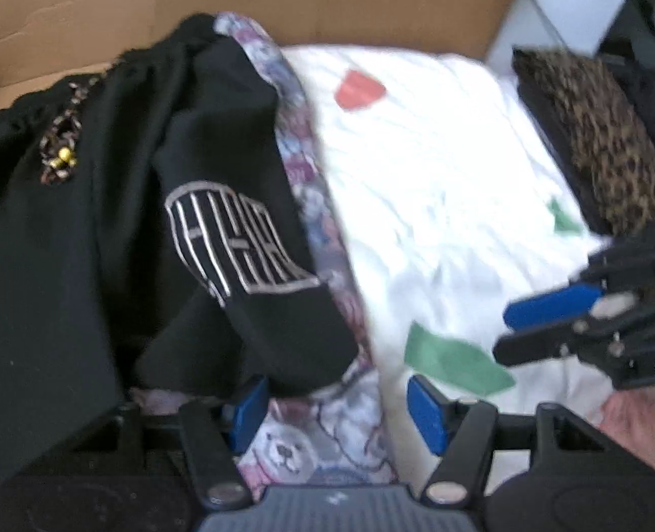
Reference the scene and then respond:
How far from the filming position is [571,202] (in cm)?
30.1

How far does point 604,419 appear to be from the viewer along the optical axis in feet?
0.65

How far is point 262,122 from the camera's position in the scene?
0.26m

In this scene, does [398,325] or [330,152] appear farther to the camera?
[330,152]

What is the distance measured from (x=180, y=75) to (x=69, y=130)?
105 mm

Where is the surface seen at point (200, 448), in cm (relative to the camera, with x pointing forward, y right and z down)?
(6.9, -2.8, 3.8)

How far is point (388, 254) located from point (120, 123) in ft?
0.69

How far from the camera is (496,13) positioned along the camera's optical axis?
37.0 cm

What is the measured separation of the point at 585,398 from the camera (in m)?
0.21

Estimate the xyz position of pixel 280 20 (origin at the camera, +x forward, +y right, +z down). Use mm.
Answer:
(389, -61, -308)

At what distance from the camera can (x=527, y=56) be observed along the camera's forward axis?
14.87 inches

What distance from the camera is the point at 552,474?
0.05 m

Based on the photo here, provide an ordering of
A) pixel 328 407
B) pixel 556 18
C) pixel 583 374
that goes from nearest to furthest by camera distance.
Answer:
pixel 328 407
pixel 583 374
pixel 556 18

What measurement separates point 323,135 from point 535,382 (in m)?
0.25

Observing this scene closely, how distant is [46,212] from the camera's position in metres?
0.22

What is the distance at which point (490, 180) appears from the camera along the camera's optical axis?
0.30 meters

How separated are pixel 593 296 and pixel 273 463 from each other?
173 mm

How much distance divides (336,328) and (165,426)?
118 mm

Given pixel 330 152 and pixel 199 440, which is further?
pixel 330 152

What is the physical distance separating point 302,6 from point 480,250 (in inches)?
14.06

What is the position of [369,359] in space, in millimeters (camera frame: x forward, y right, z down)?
(198, 23, 51)

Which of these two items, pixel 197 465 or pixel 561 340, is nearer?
pixel 197 465

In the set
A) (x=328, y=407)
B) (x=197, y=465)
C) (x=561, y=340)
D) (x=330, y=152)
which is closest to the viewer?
(x=197, y=465)
